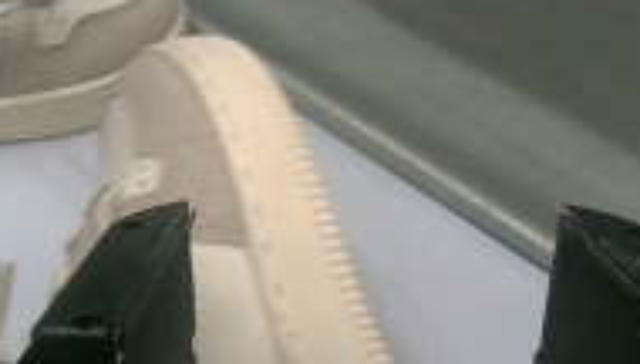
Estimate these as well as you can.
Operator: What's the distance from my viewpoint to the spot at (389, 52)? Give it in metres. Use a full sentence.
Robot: The distance from the camera to the spot at (389, 52) is 0.299 m.
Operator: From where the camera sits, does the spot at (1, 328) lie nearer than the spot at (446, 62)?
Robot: Yes
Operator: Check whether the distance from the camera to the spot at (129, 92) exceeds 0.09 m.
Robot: Yes
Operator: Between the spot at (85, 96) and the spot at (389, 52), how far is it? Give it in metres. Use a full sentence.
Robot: Between the spot at (389, 52) and the spot at (85, 96), the distance is 0.122 m.
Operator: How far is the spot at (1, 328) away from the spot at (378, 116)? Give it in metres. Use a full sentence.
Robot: The real-world distance between the spot at (1, 328) and the spot at (378, 116) is approximately 0.145 m.
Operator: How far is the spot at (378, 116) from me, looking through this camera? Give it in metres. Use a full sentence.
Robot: As far as I can tell, the spot at (378, 116) is 0.268 m from the camera.
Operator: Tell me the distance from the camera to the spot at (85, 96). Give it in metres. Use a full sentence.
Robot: Relative to the camera, the spot at (85, 96) sits at a depth of 0.238 m.
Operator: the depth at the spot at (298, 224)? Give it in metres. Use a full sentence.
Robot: The z-distance from the camera to the spot at (298, 224) is 0.140 m.
